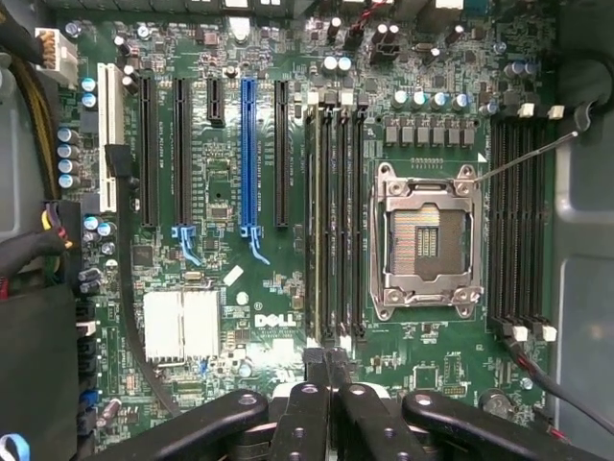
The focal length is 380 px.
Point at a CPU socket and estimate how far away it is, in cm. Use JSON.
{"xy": [424, 240], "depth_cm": 24.8}
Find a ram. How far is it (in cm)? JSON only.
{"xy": [315, 222], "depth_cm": 23.8}
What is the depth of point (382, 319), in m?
0.249
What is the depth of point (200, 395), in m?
0.241
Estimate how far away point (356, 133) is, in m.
0.240
